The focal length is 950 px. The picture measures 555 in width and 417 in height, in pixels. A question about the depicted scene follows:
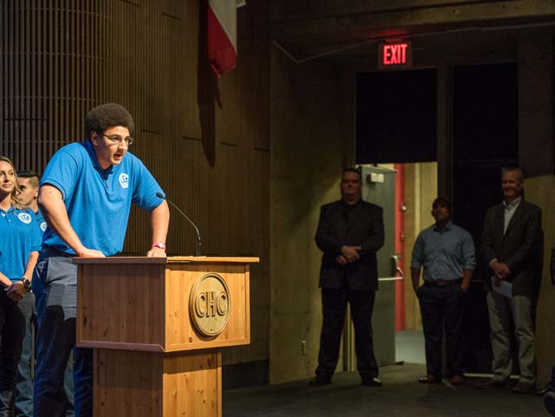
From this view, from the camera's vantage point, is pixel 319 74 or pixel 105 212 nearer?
pixel 105 212

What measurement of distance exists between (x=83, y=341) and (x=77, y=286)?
22 cm

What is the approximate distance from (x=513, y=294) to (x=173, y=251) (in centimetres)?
268

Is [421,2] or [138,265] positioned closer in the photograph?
[138,265]

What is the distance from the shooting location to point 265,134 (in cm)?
789

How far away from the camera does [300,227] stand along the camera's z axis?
8375mm

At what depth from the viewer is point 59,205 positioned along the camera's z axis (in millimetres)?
3628

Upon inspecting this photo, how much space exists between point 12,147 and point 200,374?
315 centimetres

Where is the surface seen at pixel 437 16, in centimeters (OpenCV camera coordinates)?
(124, -148, 731)

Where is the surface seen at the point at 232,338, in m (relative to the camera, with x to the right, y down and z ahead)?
(-0.18, 0.52, 3.79)

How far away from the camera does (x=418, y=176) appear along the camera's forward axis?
13.7 meters

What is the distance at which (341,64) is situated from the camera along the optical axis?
8.90 m

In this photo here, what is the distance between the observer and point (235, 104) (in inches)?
298

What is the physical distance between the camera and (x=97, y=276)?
363 cm

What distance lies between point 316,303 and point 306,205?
2.99 feet

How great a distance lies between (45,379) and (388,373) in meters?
5.27

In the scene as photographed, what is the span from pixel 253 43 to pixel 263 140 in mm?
798

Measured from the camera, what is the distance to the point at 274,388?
7.55 m

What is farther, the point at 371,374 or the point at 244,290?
the point at 371,374

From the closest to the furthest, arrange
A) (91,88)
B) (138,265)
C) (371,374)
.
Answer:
(138,265)
(91,88)
(371,374)

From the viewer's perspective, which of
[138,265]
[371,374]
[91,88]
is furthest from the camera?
[371,374]

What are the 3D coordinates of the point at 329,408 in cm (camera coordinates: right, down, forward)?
(35, 136, 646)

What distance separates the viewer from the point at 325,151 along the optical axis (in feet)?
28.6
